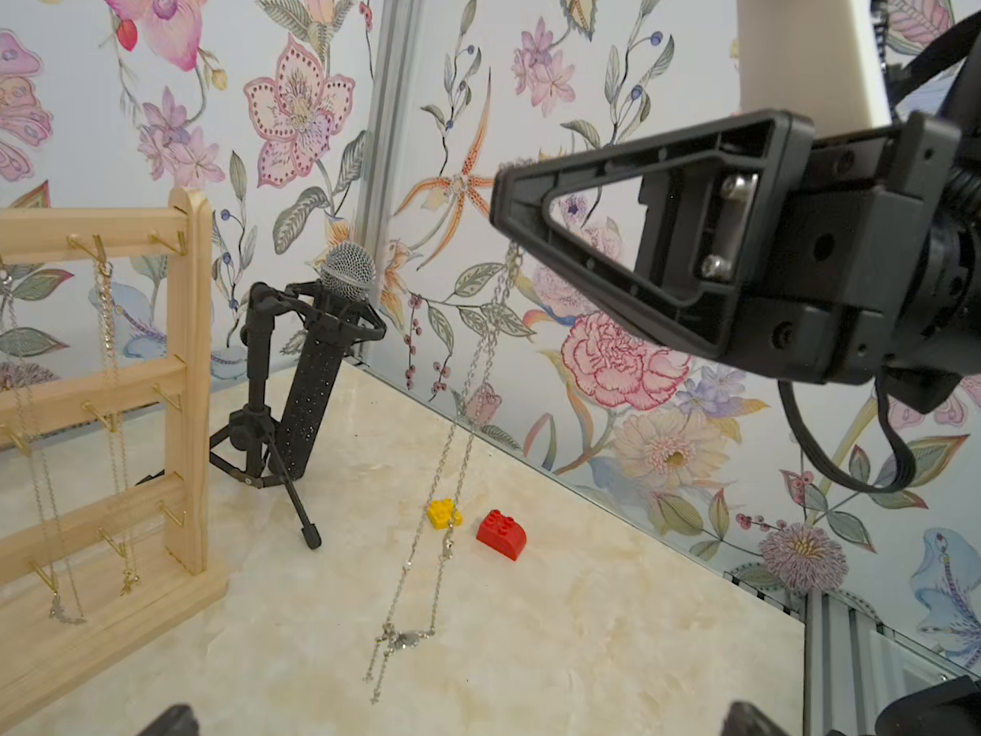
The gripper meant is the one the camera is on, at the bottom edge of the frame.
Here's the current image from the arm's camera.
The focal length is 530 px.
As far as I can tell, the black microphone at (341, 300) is 481 mm from the camera.
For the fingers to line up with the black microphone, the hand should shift 110 mm to the left.
